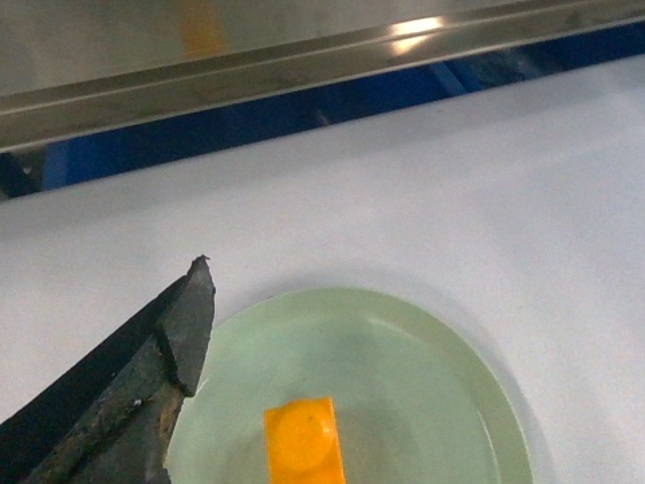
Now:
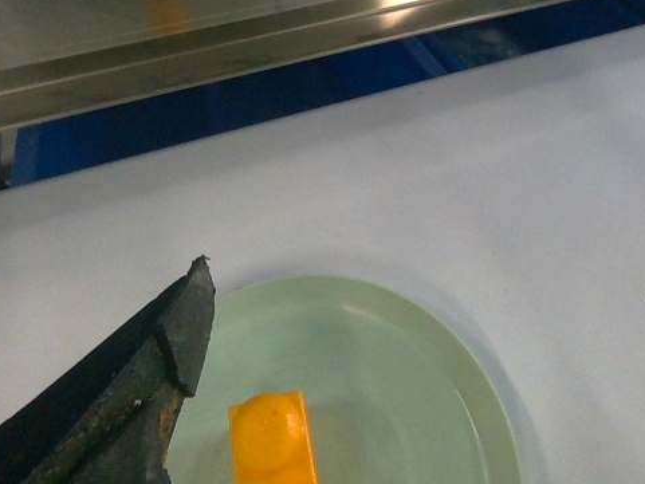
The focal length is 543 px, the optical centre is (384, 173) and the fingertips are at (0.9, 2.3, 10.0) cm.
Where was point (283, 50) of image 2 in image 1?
[318, 71]
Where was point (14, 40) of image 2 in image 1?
[47, 64]
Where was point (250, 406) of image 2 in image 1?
[286, 411]
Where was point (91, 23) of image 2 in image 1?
[124, 47]
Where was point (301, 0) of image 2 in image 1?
[340, 26]
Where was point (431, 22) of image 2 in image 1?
[458, 47]
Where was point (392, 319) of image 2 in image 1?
[412, 330]
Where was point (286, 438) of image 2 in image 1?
[321, 442]
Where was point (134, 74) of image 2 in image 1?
[164, 93]
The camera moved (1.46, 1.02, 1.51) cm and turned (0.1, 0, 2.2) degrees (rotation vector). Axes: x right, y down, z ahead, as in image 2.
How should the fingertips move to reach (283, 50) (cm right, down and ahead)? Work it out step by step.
Same point in image 1: (318, 71)
Lens distortion: small
Corrected for the turn = (318, 71) rotated by (-0.1, 0, -2.2) degrees = (314, 75)
Disparity in x = 314 - 283 = 31 px
Pixels from centre = 314 - 384 = -70 px
Depth = (focal length * move right - pixels from centre * move ahead) / disparity = (543 * 1.46 - (-70) * 1.51) / 31 = (792.78 - (-105.7)) / 31 = 898.48 / 31 = 29.0 cm
Right of the camera = (x - centre x) * depth / focal length = (283 - 384) * 29.0 / 543 = -5.4 cm
Down from the camera = (y - centre y) * depth / focal length = (50 - 173) * 29.0 / 543 = -6.6 cm
Offset = (right, down, depth) - fingertips = (-5.4, -6.6, 29.0) - (0.9, 2.3, 10.0) = (-6.3, -8.9, 19.0) cm
Is that point where the fingertips would close? no
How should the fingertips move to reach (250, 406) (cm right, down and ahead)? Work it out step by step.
Same point in image 1: (286, 411)
Lens distortion: small
Corrected for the turn = (286, 411) rotated by (-0.1, 0, -2.2) degrees = (295, 416)
Disparity in x = 295 - 250 = 45 px
Pixels from centre = 295 - 384 = -89 px
Depth = (focal length * move right - pixels from centre * move ahead) / disparity = (543 * 1.46 - (-89) * 1.51) / 45 = (792.78 - (-134.39)) / 45 = 927.17 / 45 = 20.6 cm
Right of the camera ~ -5.1 cm
Down from the camera ~ 9.0 cm
Offset = (right, down, depth) - fingertips = (-5.1, 9.0, 20.6) - (0.9, 2.3, 10.0) = (-6.0, 6.7, 10.6) cm
Is that point where the fingertips would close? no
